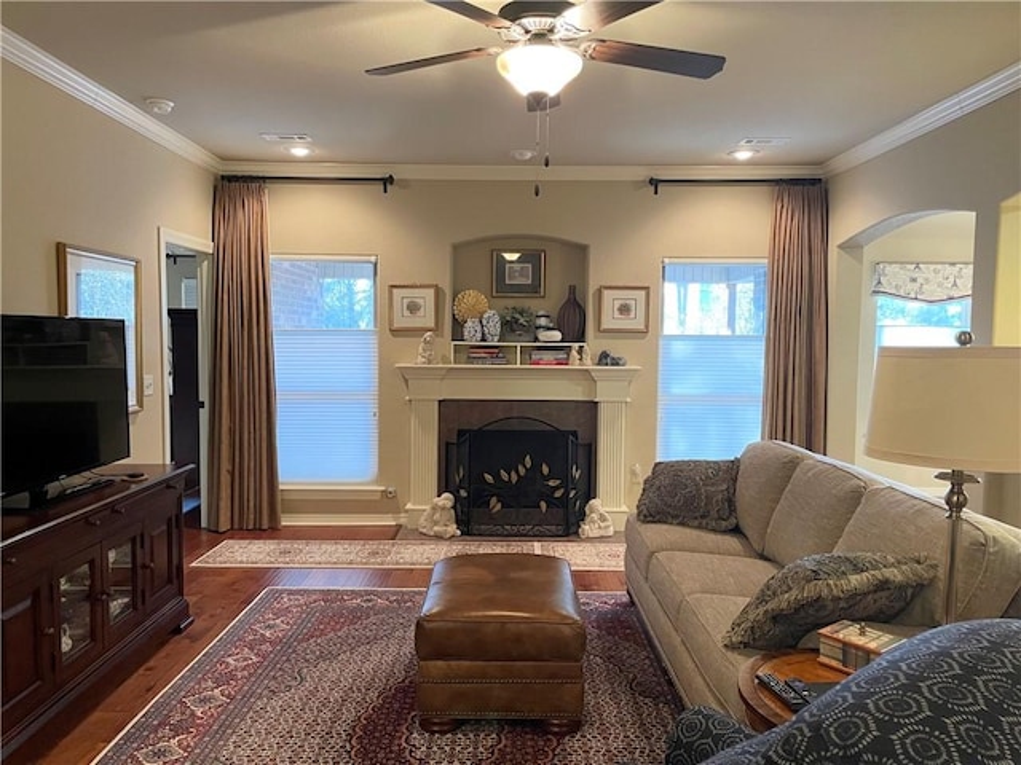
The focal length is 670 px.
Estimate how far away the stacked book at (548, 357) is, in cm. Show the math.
Endpoints: (529, 356), (568, 356)
Actual size ≈ 30.7 cm
Size in the image = 568 − 529 = 39 px
Depth = focal length × actual size ÷ size in the image = 670 × 30.7 ÷ 39 = 527.4 cm
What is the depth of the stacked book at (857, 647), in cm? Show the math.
Endpoints: (818, 631), (905, 640)
Actual size ≈ 22.8 cm
Size in the image = √((905 − 818)² + (640 − 631)²) = 87 px
Depth = focal length × actual size ÷ size in the image = 670 × 22.8 ÷ 87 = 175.6 cm
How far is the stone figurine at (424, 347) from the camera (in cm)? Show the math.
Endpoints: (427, 331), (425, 364)
Actual size ≈ 25.8 cm
Size in the image = √((427 − 425)² + (364 − 331)²) = 33 px
Depth = focal length × actual size ÷ size in the image = 670 × 25.8 ÷ 33 = 523.8 cm
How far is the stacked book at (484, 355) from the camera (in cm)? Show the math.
Endpoints: (467, 354), (505, 354)
Actual size ≈ 29.7 cm
Size in the image = 505 − 467 = 38 px
Depth = focal length × actual size ÷ size in the image = 670 × 29.7 ÷ 38 = 523.7 cm
